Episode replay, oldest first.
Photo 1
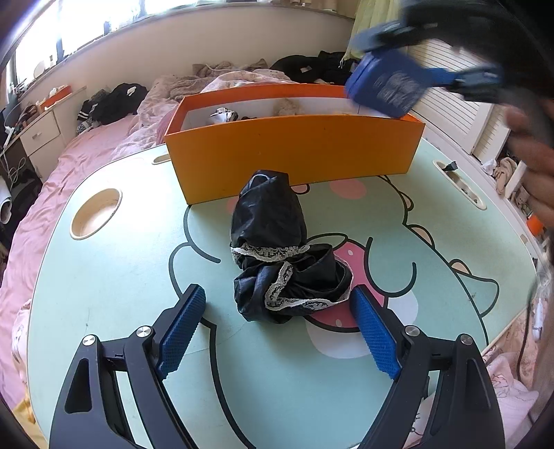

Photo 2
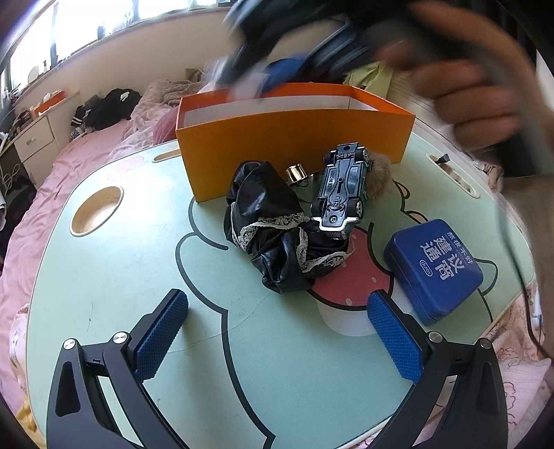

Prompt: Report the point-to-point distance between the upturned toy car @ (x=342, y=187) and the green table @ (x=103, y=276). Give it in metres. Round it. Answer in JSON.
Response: {"answer_m": 0.18}

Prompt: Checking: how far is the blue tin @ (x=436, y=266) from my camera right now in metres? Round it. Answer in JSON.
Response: {"answer_m": 0.10}

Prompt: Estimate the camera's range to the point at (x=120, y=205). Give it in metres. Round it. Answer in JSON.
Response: {"answer_m": 0.17}

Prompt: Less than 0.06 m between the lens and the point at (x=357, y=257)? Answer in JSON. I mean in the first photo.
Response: {"answer": false}

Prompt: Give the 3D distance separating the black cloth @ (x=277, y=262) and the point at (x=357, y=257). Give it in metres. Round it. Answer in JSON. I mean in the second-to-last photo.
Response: {"answer_m": 0.07}

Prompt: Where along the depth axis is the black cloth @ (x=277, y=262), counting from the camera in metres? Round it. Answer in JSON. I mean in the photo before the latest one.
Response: {"answer_m": 0.10}

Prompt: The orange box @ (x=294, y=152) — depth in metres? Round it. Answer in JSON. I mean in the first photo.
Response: {"answer_m": 0.16}

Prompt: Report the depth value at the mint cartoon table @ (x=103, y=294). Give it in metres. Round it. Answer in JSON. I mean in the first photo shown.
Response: {"answer_m": 0.12}

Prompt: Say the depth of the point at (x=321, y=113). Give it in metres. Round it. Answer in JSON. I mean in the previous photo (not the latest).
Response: {"answer_m": 0.25}

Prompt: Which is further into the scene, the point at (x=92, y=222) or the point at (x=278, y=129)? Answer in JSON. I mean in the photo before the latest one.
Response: {"answer": "point at (x=92, y=222)"}

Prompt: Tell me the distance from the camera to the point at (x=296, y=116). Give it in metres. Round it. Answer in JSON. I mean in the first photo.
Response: {"answer_m": 0.13}

